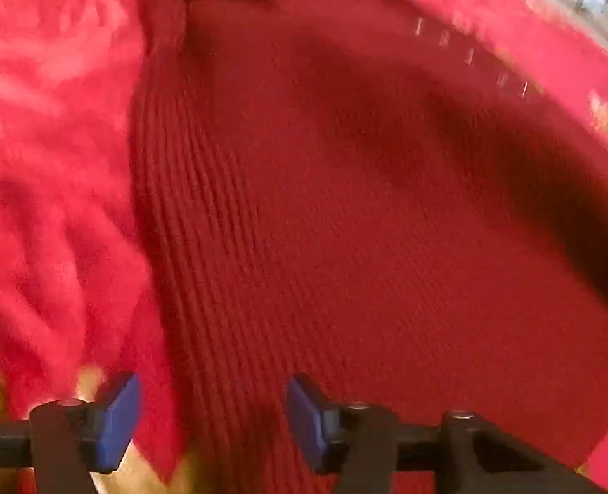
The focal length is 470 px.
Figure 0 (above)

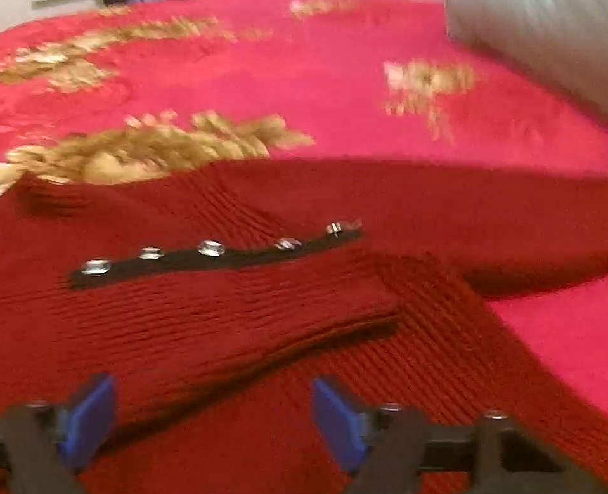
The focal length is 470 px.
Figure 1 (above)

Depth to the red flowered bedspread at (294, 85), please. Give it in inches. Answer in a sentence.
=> The red flowered bedspread at (294, 85) sits 22.3 inches from the camera.
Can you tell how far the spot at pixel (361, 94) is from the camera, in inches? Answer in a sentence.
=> Seen from the camera, the spot at pixel (361, 94) lies at a depth of 21.8 inches.
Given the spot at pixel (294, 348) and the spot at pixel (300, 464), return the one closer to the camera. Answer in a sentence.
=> When the spot at pixel (294, 348) and the spot at pixel (300, 464) are compared by distance to the camera, the closer is the spot at pixel (300, 464).
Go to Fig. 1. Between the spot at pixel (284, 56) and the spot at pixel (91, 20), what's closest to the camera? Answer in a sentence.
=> The spot at pixel (284, 56) and the spot at pixel (91, 20) differ in depth, and the closer of them is the spot at pixel (284, 56).
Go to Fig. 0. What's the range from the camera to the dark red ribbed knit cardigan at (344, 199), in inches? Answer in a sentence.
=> The camera depth at the dark red ribbed knit cardigan at (344, 199) is 10.6 inches.
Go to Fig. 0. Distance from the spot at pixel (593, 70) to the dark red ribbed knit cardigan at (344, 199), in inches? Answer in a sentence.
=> The direct distance between the dark red ribbed knit cardigan at (344, 199) and the spot at pixel (593, 70) works out to 44.1 inches.
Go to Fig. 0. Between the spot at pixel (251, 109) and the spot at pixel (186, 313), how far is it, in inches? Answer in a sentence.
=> The estimated distance from the spot at pixel (251, 109) to the spot at pixel (186, 313) is 5.5 inches.
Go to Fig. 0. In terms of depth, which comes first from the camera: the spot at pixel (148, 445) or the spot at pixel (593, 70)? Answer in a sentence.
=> Of the spot at pixel (148, 445) and the spot at pixel (593, 70), the camera is closer to the spot at pixel (148, 445).
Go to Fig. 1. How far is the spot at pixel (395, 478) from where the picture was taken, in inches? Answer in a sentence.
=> The spot at pixel (395, 478) appears at a camera distance of 2.9 inches.
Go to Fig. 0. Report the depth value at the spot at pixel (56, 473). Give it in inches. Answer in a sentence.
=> The distance from the camera to the spot at pixel (56, 473) is 2.5 inches.
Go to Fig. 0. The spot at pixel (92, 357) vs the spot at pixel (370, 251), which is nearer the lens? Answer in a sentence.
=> Of the spot at pixel (92, 357) and the spot at pixel (370, 251), the one in front from the camera's view is the spot at pixel (92, 357).
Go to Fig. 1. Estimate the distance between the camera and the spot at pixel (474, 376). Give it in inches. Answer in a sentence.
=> The camera is separated from the spot at pixel (474, 376) by 8.3 inches.
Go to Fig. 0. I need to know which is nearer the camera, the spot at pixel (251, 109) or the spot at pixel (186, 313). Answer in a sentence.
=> Between the spot at pixel (251, 109) and the spot at pixel (186, 313), the one that comes first in depth is the spot at pixel (186, 313).
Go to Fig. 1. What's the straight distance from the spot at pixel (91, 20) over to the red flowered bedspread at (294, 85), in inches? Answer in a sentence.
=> The red flowered bedspread at (294, 85) lies at a distance from the spot at pixel (91, 20) of about 29.3 inches.
